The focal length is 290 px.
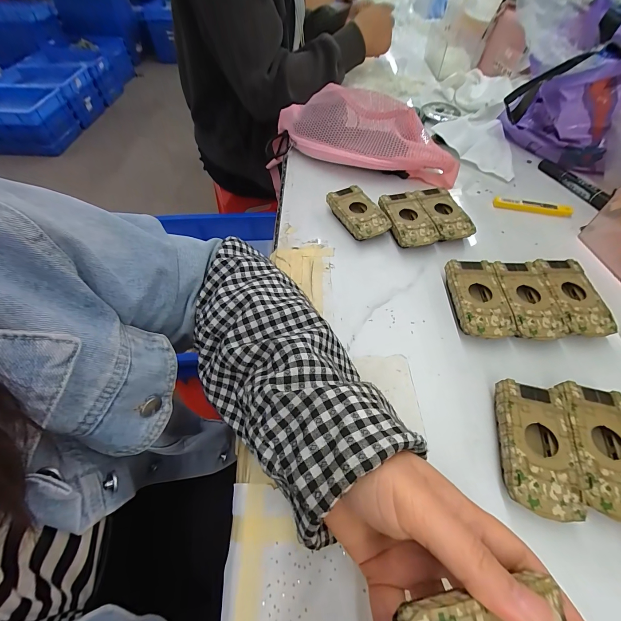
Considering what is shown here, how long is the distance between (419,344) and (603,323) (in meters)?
0.183

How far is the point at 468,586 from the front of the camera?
118 millimetres

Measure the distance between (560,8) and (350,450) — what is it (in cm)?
72.0

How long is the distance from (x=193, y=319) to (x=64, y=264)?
11.1cm

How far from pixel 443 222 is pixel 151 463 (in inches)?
17.40

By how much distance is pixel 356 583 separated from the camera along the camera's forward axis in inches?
7.80

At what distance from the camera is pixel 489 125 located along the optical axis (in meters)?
0.523

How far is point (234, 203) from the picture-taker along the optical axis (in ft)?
3.226

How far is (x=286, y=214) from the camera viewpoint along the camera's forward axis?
1.380 feet

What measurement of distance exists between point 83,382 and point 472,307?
335 millimetres

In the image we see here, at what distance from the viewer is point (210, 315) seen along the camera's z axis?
0.799 feet

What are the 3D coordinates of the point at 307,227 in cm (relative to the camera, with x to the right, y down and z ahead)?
(-0.4, -11.5, 40.2)

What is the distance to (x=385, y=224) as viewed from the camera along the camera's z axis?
37.7 cm

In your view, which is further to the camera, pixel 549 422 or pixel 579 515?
pixel 549 422

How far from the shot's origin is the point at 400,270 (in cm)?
36.1

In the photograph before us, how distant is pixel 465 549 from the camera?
122mm

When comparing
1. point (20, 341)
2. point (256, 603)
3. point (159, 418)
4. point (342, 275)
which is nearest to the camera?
point (20, 341)

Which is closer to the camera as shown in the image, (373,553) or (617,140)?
(373,553)

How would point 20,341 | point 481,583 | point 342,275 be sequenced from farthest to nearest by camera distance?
point 342,275 → point 20,341 → point 481,583

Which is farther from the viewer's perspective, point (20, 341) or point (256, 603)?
point (256, 603)

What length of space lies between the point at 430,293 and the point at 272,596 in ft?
1.009

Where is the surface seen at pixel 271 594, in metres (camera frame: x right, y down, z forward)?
(-0.026, 0.191, 0.195)

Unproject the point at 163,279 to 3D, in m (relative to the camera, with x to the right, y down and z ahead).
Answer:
(-0.120, -0.026, 0.238)
